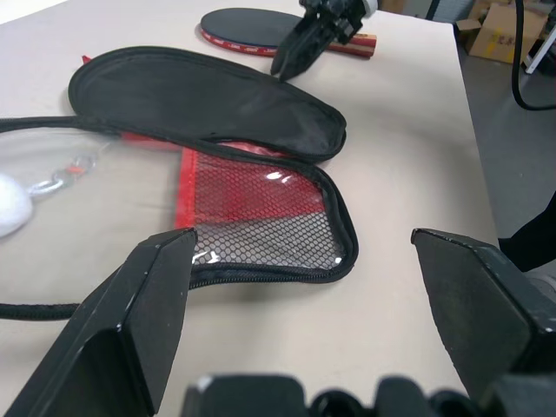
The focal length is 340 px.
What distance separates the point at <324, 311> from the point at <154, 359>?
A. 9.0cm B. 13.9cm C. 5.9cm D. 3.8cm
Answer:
B
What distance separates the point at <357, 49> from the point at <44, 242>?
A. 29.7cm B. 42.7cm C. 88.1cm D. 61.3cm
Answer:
B
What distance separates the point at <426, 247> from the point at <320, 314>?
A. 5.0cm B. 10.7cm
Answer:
B
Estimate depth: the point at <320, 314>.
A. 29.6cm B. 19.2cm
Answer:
B
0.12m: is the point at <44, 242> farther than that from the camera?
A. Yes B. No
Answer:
A
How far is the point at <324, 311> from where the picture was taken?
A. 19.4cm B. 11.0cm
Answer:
A
